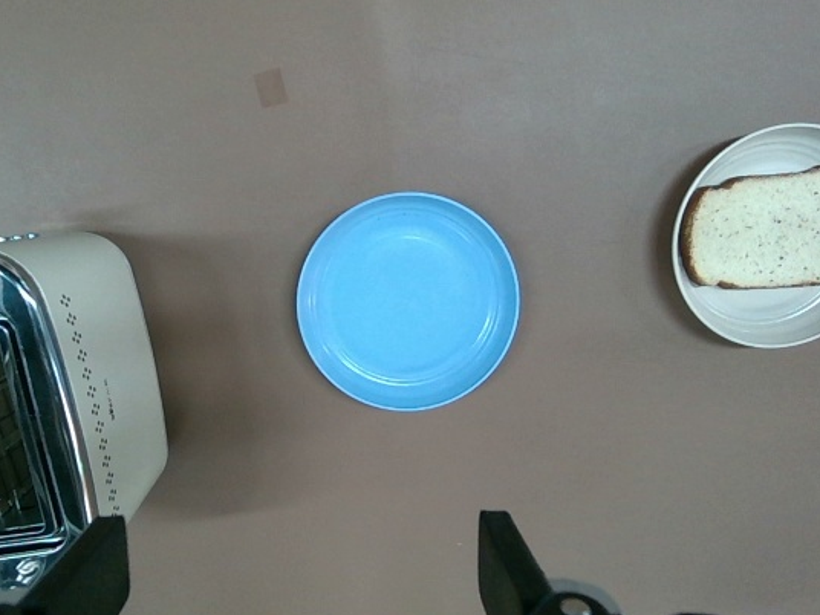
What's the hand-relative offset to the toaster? left: 0.191m / up: 0.028m / forward: 0.209m
